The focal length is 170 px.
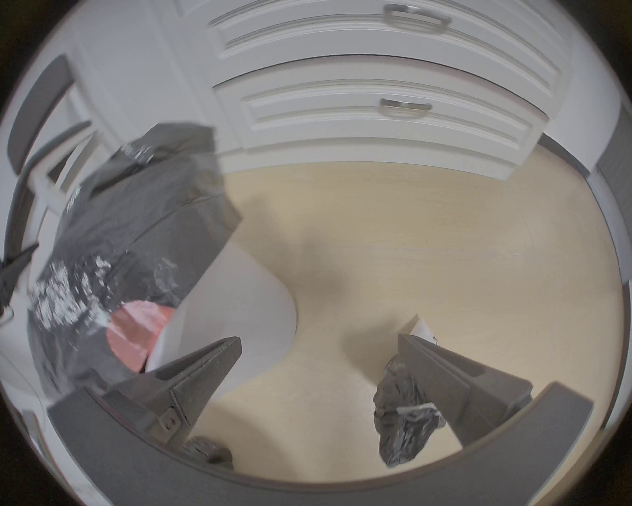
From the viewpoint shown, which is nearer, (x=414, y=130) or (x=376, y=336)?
(x=376, y=336)

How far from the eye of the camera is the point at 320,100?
277 millimetres

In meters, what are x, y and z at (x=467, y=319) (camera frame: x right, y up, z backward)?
(0.273, -0.118, -0.232)

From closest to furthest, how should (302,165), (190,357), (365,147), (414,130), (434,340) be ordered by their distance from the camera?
(190,357) < (434,340) < (414,130) < (365,147) < (302,165)

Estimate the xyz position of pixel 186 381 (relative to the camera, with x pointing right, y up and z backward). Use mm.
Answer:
(-47, -47, -43)

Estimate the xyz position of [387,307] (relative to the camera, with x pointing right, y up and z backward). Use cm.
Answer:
(12.3, -9.2, -27.0)

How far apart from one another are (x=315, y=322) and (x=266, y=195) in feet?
1.075

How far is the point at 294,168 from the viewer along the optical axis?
0.448 metres

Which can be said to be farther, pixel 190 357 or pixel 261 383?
pixel 261 383

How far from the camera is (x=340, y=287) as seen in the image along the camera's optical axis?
29.7 centimetres

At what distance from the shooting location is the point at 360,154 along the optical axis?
397 mm

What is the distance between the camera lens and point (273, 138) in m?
0.369

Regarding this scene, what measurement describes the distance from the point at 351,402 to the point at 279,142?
0.560 m

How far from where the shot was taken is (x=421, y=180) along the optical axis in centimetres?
36.9

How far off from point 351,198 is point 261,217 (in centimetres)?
21.4

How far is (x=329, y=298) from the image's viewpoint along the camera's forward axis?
0.960 feet

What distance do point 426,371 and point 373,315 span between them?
0.218m

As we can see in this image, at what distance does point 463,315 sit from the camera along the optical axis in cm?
23.7

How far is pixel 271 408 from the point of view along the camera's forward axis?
0.730ft

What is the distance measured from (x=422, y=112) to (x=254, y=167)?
466mm

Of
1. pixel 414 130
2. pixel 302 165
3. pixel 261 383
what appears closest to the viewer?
pixel 261 383

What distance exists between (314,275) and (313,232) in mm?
93

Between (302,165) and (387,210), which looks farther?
(302,165)
